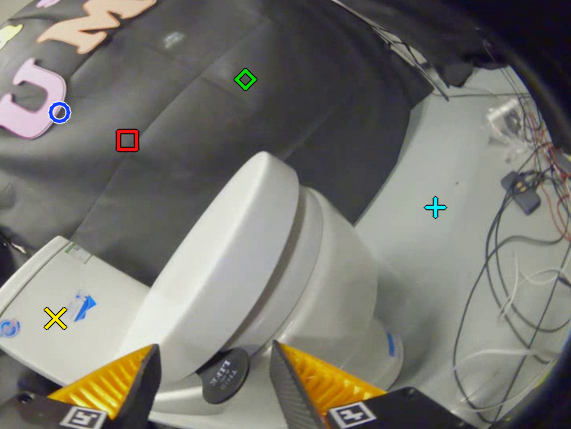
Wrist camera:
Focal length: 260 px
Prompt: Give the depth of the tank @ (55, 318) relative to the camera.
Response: 28.2 cm

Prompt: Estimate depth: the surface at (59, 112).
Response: 50.0 cm

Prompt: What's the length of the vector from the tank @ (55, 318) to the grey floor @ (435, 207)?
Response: 83.4 cm

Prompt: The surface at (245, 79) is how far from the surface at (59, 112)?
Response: 56.6 cm

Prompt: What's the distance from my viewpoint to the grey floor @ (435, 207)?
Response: 54.9 cm

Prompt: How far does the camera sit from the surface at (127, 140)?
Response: 59.3 cm

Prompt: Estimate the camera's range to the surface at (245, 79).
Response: 62.5 cm

